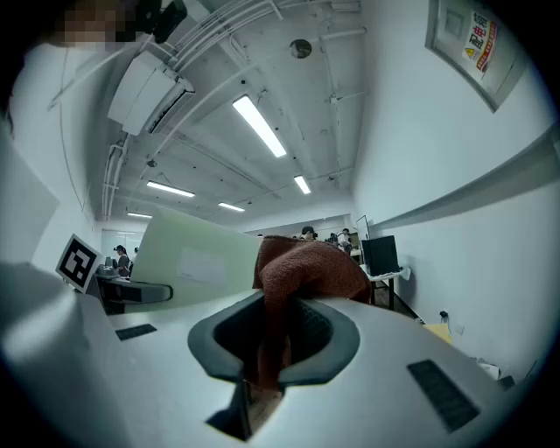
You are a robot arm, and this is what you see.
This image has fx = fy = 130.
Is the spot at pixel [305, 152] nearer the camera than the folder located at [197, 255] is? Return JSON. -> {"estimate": false}
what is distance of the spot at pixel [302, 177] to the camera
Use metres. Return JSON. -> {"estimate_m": 2.99}
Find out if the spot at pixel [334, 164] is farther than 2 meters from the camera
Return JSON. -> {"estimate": true}
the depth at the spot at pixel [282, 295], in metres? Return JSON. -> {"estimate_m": 0.09}
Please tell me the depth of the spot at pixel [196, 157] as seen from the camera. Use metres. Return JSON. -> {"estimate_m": 2.79}
